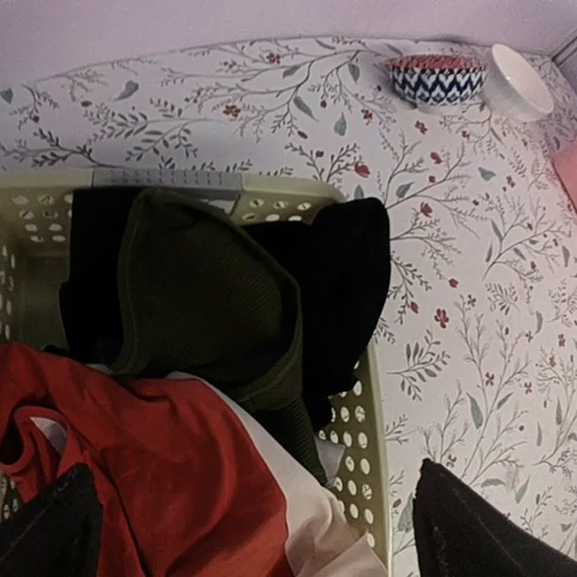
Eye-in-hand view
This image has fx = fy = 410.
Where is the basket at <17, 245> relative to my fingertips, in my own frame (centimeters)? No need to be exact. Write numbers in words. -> left by fifteen centimetres / up by one centimetre / forward by sixteen centimetres
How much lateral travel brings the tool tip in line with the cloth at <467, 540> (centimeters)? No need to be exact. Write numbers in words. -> right by four centimetres
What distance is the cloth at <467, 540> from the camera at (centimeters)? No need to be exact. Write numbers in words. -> six centimetres
